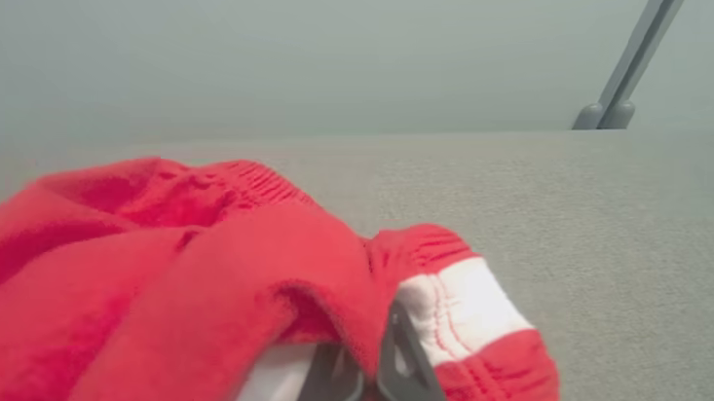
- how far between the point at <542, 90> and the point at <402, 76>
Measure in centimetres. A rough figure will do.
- About 24cm, straight-line.
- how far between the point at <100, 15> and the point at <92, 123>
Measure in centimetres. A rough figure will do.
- About 15cm, straight-line.
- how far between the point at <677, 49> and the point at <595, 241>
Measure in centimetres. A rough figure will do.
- About 65cm, straight-line.
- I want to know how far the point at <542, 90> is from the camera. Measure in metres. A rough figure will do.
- Roughly 0.80m from the viewpoint.
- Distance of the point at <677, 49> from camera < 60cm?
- No.
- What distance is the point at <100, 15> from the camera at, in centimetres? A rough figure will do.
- 61cm.
